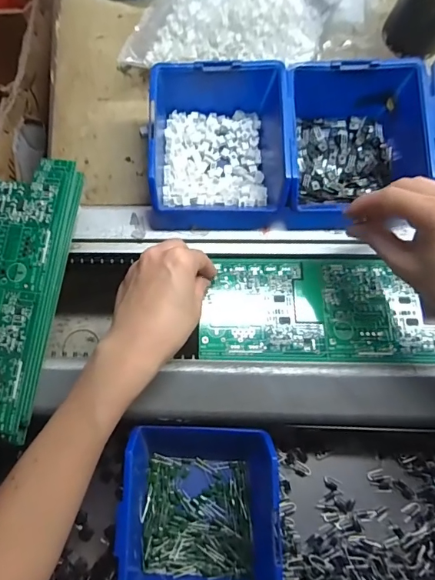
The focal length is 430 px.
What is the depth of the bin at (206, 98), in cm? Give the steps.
Edge pixels: (217, 62), (217, 230)
True size ≈ 15.4 cm
Size in the image = 230 - 62 = 168 px
Depth = focal length · true size / size in the image = 430 · 15.4 / 168 = 39.4 cm
